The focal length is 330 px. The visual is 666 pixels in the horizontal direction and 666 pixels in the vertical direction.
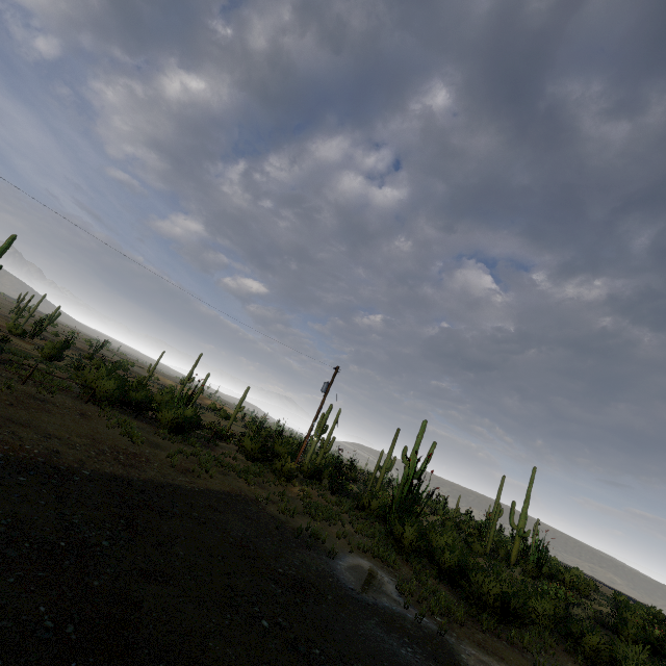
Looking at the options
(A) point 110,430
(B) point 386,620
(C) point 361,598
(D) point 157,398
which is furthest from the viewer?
(D) point 157,398

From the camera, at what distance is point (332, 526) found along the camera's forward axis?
51.5ft

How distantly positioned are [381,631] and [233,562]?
370 centimetres

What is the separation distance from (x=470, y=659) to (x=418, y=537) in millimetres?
8410

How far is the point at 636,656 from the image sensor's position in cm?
1309

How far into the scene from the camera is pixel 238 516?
10672 millimetres

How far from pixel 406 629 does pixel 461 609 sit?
4.86m

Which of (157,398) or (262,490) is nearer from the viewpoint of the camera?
(262,490)

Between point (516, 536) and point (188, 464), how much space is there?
109ft

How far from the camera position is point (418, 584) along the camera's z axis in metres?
12.9

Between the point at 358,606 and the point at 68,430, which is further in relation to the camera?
the point at 68,430

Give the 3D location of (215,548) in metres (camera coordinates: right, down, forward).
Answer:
(-2.64, 4.87, 7.52)

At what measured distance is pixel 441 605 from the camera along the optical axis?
10.5 m

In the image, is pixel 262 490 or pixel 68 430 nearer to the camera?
pixel 68 430

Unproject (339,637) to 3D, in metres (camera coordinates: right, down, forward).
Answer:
(0.13, 5.87, 6.42)

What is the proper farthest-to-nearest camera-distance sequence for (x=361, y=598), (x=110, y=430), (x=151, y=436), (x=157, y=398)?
1. (x=157, y=398)
2. (x=151, y=436)
3. (x=110, y=430)
4. (x=361, y=598)

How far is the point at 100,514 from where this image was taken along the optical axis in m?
6.54

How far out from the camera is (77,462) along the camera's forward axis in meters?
8.70

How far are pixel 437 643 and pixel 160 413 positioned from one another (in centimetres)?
1541

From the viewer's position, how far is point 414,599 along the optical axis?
1095 centimetres

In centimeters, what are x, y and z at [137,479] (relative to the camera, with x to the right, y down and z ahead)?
(-564, 423, 963)

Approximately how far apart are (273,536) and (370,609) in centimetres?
348

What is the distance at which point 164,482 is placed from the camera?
1038 centimetres
